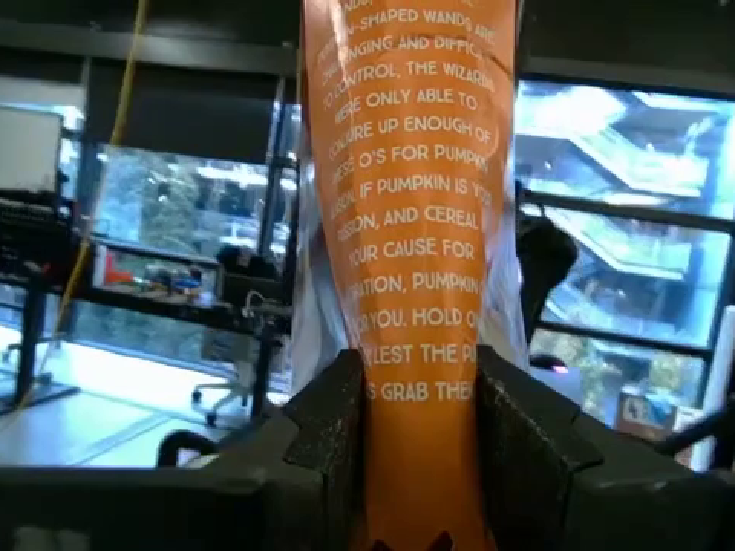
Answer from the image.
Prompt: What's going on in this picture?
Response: A dark gripper is holding up an orange package covered in text about pumpkin and cereal, in a room with large windows, desks and an office chair in the background.

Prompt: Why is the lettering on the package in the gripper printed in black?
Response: The lettering on the package is actually white, not black.

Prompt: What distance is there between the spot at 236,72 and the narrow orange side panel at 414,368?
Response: 11.9 ft

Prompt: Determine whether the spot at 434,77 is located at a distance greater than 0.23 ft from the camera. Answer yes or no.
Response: yes

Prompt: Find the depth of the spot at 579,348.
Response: 10.8 ft

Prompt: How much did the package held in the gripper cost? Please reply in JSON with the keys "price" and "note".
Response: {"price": null, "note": "The photo doesn't show what the package cost, so I can't tell."}

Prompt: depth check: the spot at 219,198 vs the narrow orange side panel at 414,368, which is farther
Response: the spot at 219,198

